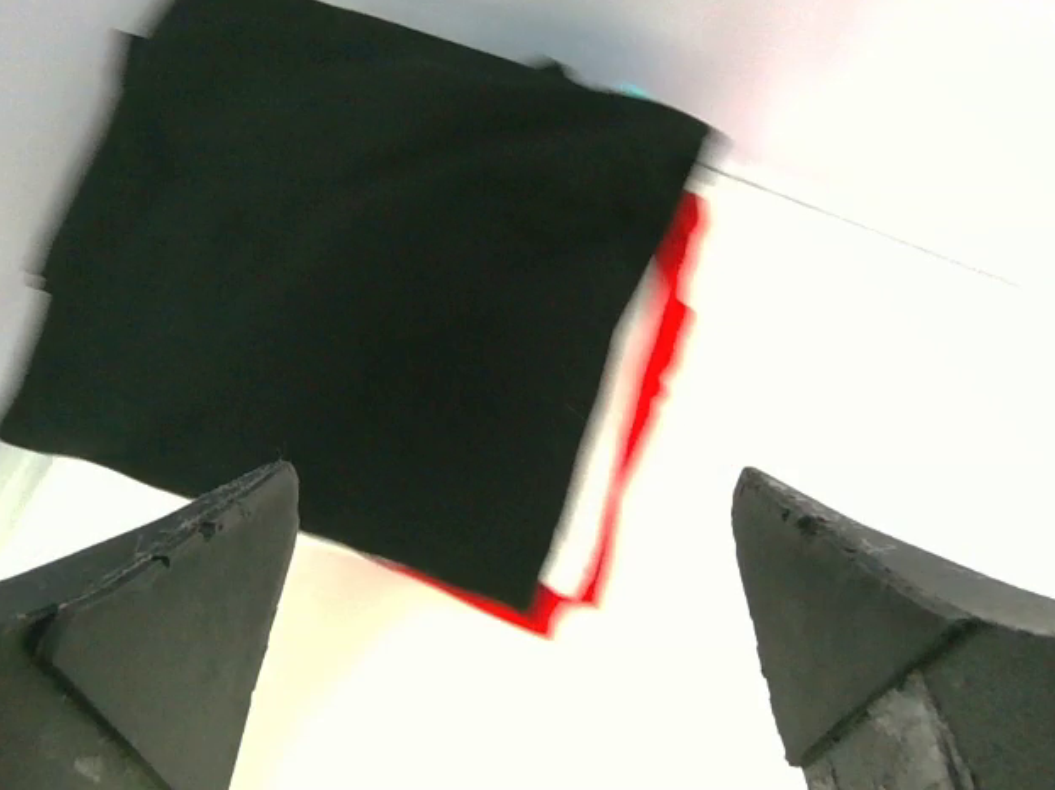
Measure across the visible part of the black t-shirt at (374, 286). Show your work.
Actual span ≈ 24.5 cm
Endpoints: (78, 187), (605, 364)
Span in pixels = √((605 − 78)² + (364 − 187)²) = 556 px
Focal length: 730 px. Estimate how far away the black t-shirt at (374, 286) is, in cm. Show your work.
Depth = focal length × actual span / span in pixels = 730 × 24.5 / 556 = 32.2 cm
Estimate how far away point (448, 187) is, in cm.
31.8
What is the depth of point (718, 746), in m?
0.348
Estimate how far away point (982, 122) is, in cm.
28.6
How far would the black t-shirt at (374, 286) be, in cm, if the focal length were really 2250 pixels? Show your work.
Depth = focal length × actual span / span in pixels = 2250 × 24.5 / 556 = 99.1 cm
